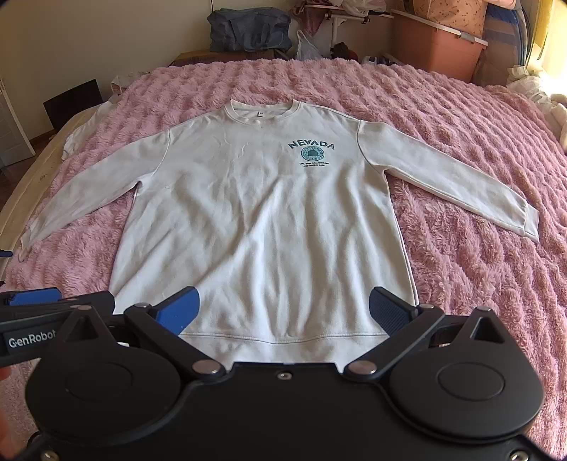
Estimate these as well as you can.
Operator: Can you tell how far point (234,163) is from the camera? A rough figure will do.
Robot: 52 cm.
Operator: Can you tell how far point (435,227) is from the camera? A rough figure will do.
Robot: 42 cm.
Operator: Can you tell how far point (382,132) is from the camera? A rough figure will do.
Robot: 57 cm.
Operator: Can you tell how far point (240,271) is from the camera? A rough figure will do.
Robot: 38 cm.
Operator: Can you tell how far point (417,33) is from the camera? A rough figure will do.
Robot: 108 cm.
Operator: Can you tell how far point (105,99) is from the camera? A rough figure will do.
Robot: 161 cm.
